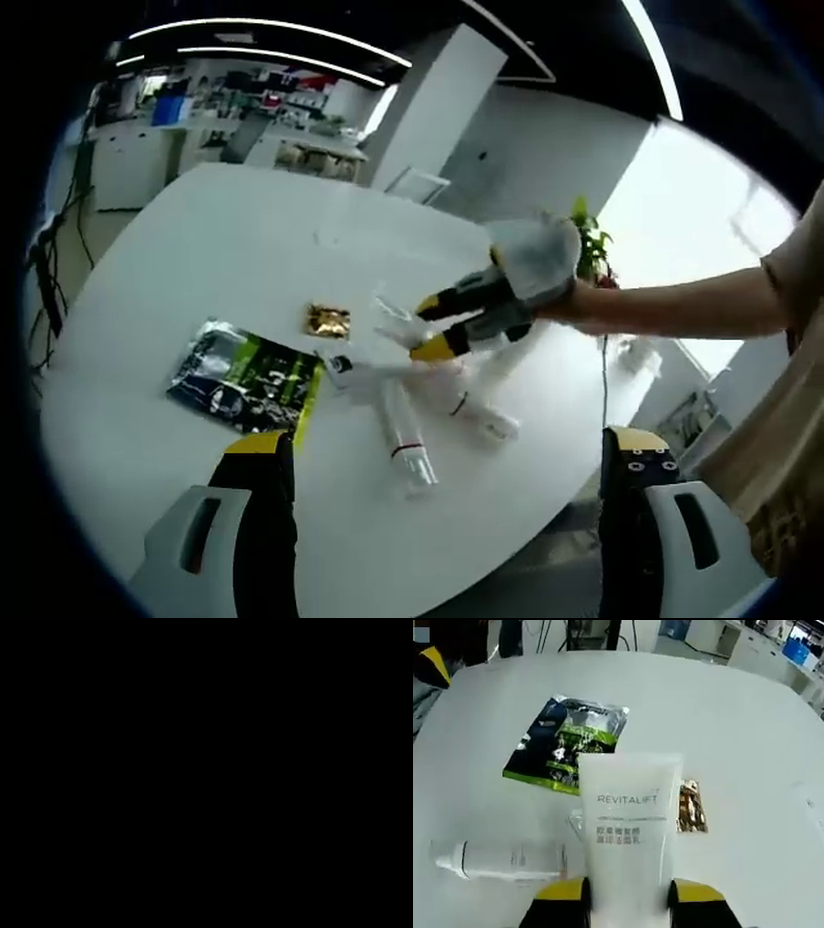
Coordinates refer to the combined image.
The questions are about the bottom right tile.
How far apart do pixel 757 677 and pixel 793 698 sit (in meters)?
0.170

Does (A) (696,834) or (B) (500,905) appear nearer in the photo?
(B) (500,905)

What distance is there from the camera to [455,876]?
137mm

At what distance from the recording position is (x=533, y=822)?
0.186m

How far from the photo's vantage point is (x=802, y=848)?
0.650ft

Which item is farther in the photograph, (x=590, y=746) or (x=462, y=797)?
(x=590, y=746)

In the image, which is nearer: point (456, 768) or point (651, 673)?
point (456, 768)

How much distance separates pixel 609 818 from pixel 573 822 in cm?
9.8

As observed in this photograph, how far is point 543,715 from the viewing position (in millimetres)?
278

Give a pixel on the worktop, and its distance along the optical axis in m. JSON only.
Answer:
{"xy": [791, 743], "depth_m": 0.355}

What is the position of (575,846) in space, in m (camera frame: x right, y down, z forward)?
(-0.037, 0.061, 0.178)

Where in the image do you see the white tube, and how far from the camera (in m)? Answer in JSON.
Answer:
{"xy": [622, 847], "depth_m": 0.101}

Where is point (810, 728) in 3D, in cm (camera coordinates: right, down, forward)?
(56.2, -14.4, 44.9)

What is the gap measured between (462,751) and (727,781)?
337mm

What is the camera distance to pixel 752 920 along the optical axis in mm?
143

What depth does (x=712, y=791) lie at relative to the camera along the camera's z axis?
23.8cm

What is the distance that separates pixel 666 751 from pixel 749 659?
2715mm

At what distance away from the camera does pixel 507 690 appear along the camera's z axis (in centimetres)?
31.6

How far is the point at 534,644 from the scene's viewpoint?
4.842ft
